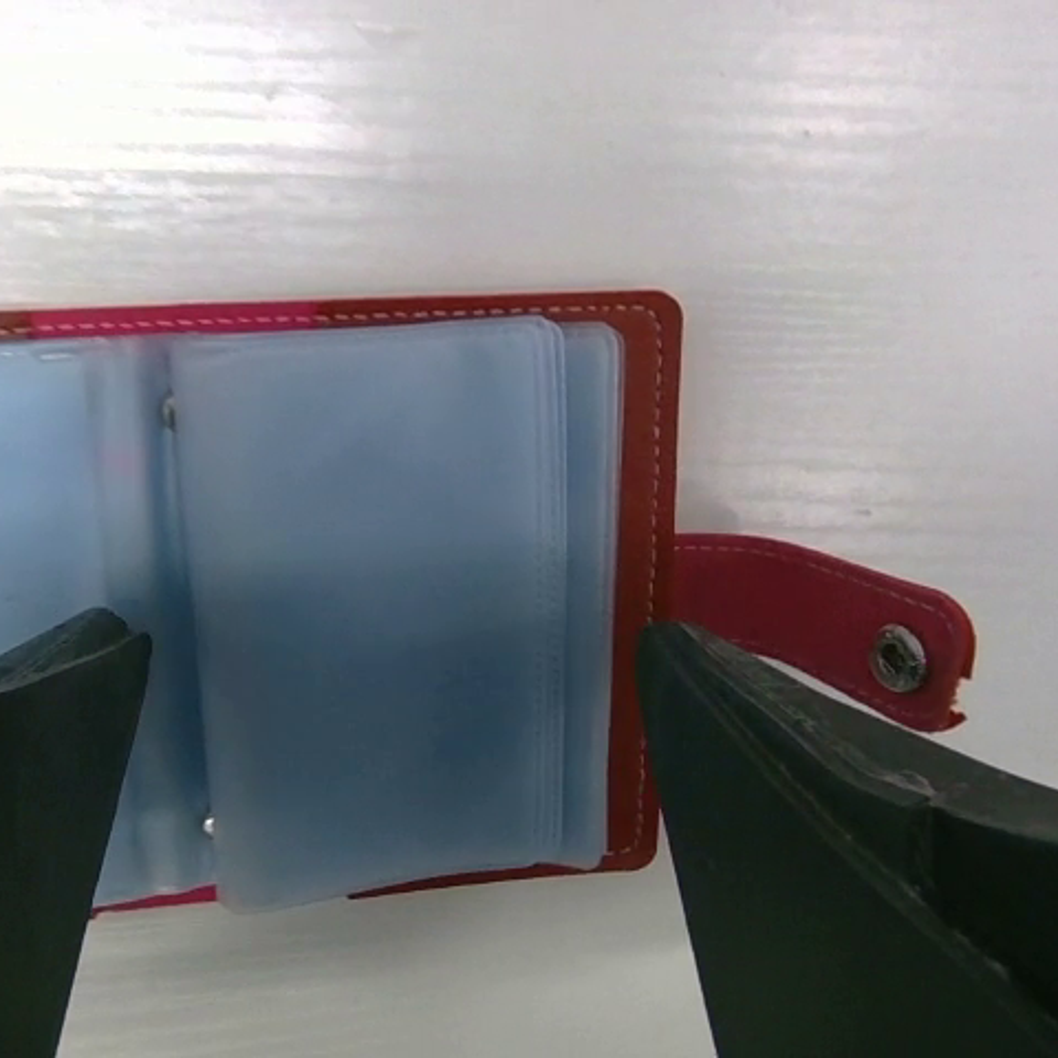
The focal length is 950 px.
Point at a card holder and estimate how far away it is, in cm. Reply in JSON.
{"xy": [322, 490], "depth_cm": 14.9}
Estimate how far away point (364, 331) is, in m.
0.147
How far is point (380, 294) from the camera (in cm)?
15.1
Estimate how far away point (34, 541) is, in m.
0.150
